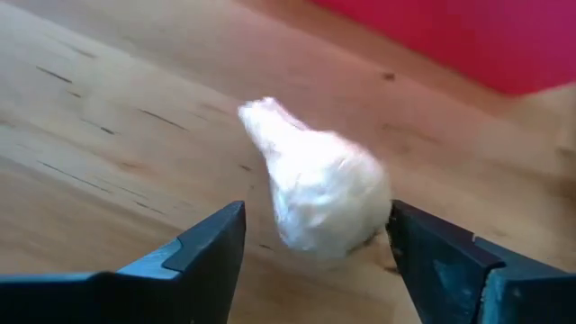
Input: Say how far the tool tip is from the whitish garlic bulb. Give it in meters.
Output: The fingertips are 0.021 m from the whitish garlic bulb.
